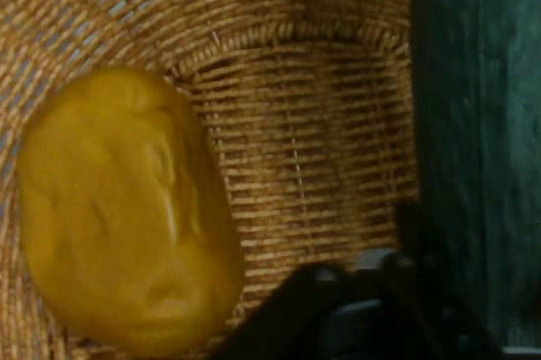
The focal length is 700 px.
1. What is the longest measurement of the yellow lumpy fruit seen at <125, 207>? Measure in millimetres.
Around 90mm.
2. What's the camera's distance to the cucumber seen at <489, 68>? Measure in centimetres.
Around 13.5cm.
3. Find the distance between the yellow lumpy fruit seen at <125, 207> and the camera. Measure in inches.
Around 7.9in.
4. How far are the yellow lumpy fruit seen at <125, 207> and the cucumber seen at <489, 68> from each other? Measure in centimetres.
Around 12.0cm.
